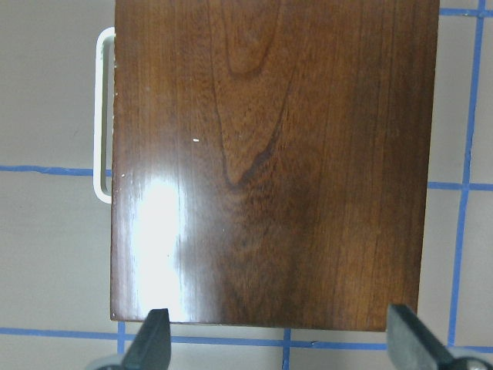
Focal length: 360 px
### What's the approach-axis offset to the white handle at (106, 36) from the fingertips?
[A] 0.089 m
[B] 0.193 m
B

### Which side of the fingers is the white handle on, and how far over?
[A] right: 0.146 m
[B] left: 0.146 m
B

